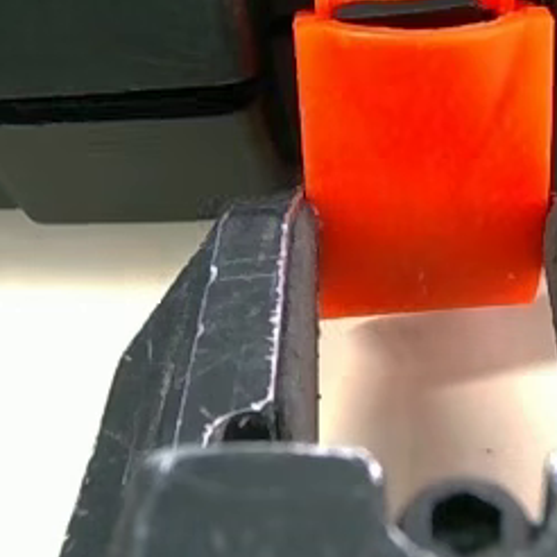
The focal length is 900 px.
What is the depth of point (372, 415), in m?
0.112
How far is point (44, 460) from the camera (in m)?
0.113
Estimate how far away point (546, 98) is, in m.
0.099
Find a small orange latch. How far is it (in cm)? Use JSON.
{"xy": [424, 161], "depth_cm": 9.8}
